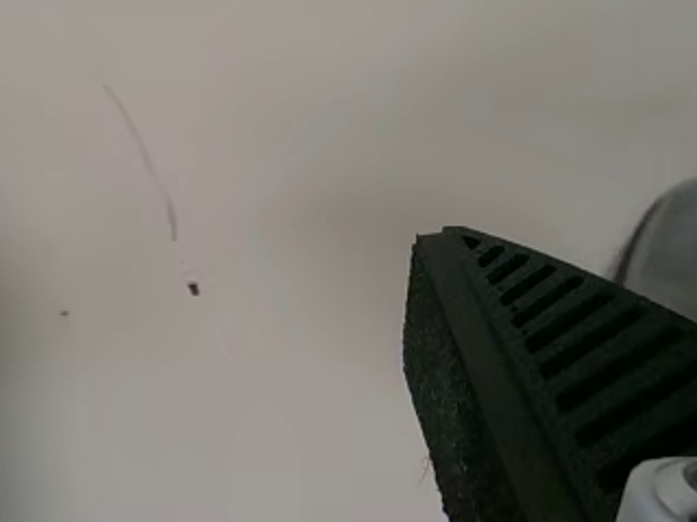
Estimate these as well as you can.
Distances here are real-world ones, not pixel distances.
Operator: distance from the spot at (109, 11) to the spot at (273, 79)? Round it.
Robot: My estimate is 4 inches.
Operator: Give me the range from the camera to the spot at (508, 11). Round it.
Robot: It's 17 inches away.
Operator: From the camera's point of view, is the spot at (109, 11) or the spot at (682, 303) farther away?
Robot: The spot at (109, 11) is more distant.
